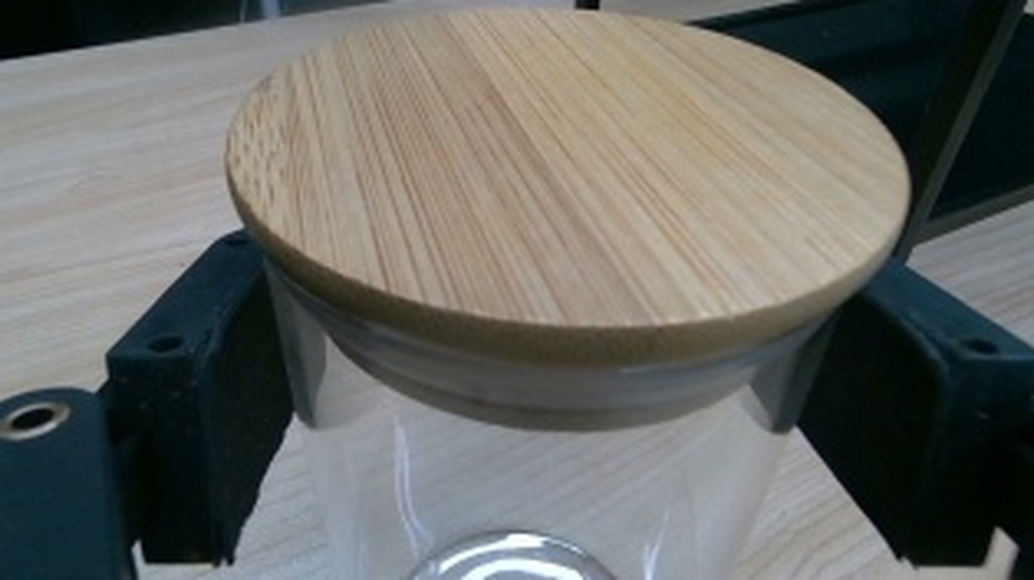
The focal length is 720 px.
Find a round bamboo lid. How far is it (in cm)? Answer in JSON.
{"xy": [571, 186], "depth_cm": 5.7}
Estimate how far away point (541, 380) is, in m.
0.049
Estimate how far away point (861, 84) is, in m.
0.362
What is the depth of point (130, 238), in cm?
27.7
